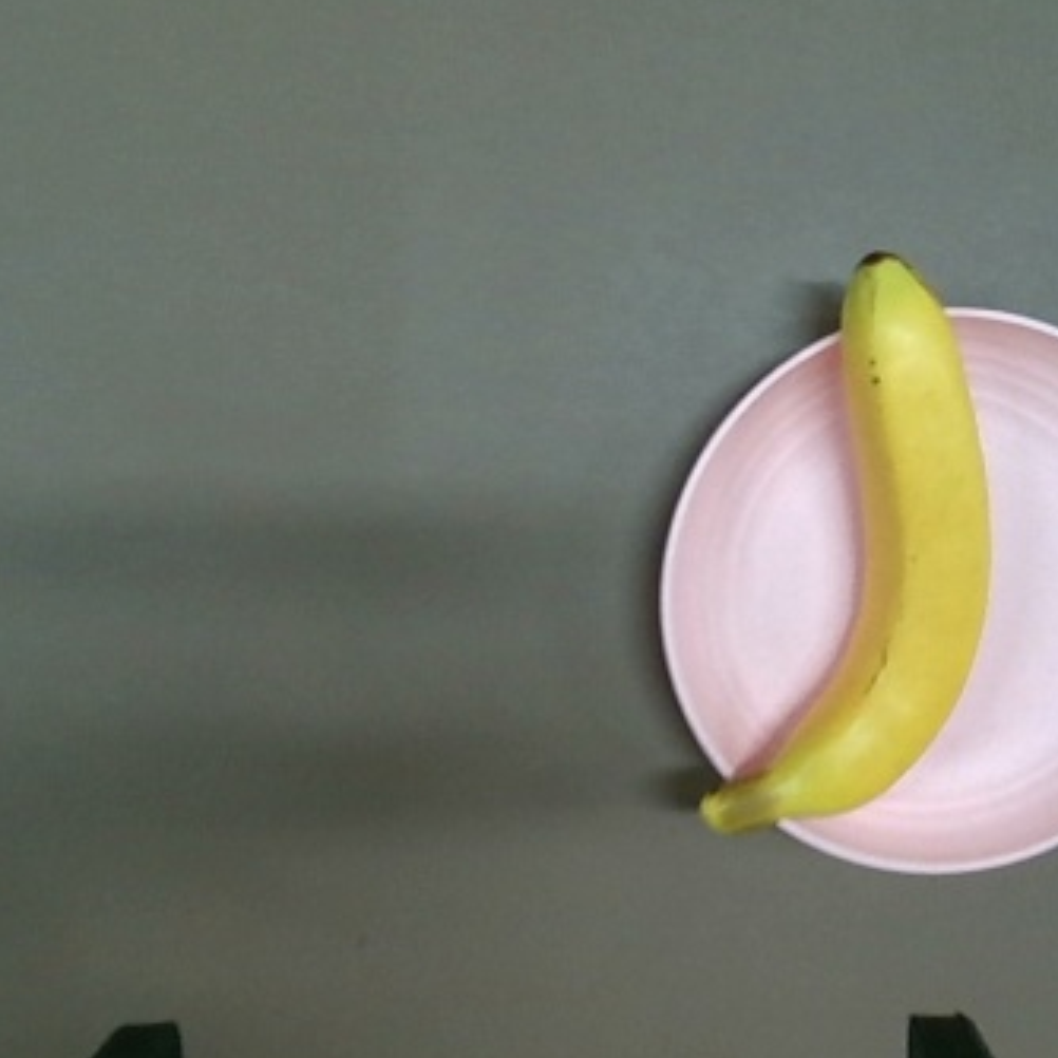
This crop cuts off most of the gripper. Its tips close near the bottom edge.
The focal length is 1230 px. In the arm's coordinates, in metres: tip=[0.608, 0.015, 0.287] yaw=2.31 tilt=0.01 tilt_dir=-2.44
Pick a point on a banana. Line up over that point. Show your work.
Banana: at (885, 701)
Spot straight below the gripper: (591, 672)
Offset right in the image ≈ 0.099 m
Offset up in the image ≈ -0.003 m
Image right, in the arm's axes = (cos(yaw), sin(yaw)) = (cos(2.31), sin(2.31)) = (-0.674, 0.739)
Image up, in the arm's axes = (-sin(yaw), cos(yaw)) = (-0.739, -0.674)
Move = offset right × image right + offset up × image up = 0.099 × (-0.674, 0.739) + (-0.003) × (-0.739, -0.674) = (-0.065, 0.075) m
Target = tip + move = (0.608, 0.015) + (-0.065, 0.075) = (0.543, 0.090) m
Length of the move = √((-0.065)² + 0.075²) = 0.099 m
Lined up before the move (within 0.02 m)? 0.099 ≥ 0.02, so no
